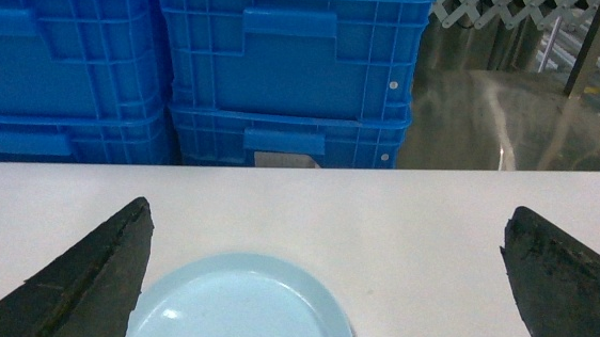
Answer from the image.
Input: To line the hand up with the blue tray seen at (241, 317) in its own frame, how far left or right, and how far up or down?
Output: 2.0 inches left, then 9.7 inches down
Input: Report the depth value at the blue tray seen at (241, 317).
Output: 13.8 inches
